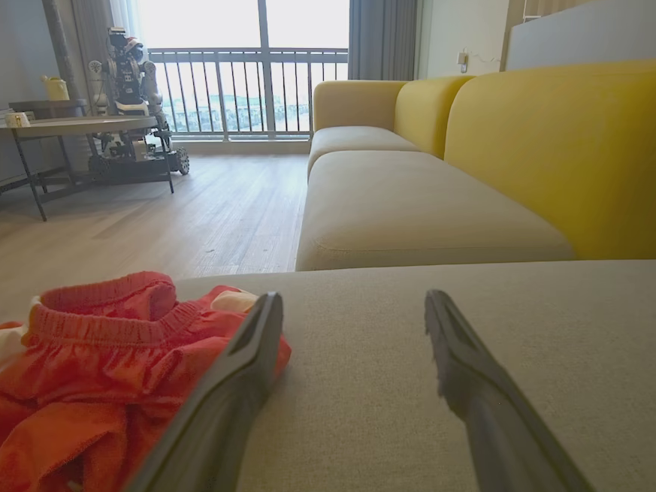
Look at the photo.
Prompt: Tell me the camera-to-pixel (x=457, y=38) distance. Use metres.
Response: Depth: 2.39 metres.

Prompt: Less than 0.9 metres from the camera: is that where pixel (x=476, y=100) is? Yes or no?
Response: no

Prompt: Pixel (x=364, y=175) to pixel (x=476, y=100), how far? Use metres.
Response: Best guess: 0.57 metres.

